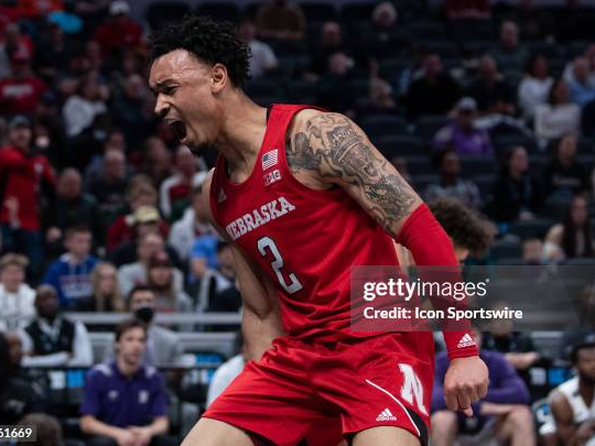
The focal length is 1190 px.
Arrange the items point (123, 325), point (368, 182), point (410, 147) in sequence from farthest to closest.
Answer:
point (410, 147), point (123, 325), point (368, 182)

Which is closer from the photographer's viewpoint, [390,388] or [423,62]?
[390,388]

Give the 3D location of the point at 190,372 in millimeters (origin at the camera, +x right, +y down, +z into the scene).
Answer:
(-768, 1071, 8487)

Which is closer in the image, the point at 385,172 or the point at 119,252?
the point at 385,172

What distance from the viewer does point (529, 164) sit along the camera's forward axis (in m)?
13.1

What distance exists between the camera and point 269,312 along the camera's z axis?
442 cm

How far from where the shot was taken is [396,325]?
408 cm

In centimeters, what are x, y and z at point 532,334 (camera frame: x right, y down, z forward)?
(177, 84, 896)

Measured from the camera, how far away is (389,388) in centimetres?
395

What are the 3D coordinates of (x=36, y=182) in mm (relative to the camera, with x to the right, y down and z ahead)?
(-2442, -382, 11125)

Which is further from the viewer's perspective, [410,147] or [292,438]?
[410,147]

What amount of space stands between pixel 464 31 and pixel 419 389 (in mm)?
12534

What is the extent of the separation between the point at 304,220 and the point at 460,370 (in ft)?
2.44

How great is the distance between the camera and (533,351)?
28.8ft

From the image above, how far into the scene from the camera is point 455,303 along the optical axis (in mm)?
3872

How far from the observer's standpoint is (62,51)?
14.0 m

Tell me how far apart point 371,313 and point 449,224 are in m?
1.27

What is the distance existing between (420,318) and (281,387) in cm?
54

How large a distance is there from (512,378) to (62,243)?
4764mm

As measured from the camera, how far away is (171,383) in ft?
28.2

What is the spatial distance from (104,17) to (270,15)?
2093 millimetres

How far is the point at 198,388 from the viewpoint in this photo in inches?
332

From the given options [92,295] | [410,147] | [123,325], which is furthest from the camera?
[410,147]
